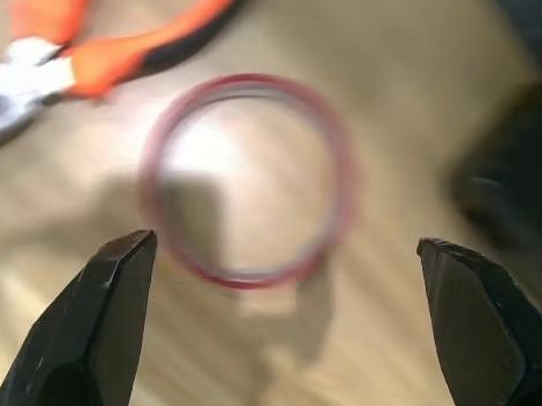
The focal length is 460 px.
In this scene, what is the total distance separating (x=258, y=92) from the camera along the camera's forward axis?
0.644ft

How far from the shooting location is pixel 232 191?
19.4 centimetres

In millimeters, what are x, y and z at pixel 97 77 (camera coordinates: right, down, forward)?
(-67, -49, 176)

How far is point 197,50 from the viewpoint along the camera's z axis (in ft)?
0.628

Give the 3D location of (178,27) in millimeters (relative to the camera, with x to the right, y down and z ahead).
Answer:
(-37, -70, 184)

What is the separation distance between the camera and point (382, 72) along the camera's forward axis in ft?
0.682

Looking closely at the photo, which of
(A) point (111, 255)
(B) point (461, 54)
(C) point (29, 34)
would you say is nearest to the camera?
(A) point (111, 255)

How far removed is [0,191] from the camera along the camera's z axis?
0.568 ft

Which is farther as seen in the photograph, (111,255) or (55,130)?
(55,130)

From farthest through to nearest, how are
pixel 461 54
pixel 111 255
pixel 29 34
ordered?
1. pixel 461 54
2. pixel 29 34
3. pixel 111 255

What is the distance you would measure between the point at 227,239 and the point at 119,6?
104 mm

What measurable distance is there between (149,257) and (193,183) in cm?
7.7

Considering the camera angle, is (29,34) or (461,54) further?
(461,54)

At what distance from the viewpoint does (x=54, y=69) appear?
173 millimetres

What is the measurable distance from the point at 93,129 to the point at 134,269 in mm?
98

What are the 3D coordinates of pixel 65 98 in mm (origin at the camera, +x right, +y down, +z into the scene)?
(-81, -41, 179)

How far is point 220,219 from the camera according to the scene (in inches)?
7.57

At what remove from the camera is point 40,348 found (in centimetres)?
7.3

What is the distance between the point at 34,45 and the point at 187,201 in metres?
0.083

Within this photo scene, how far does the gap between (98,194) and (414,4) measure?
0.529ft

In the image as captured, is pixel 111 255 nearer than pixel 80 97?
Yes

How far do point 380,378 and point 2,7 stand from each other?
22.2 cm

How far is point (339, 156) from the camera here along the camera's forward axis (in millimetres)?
203
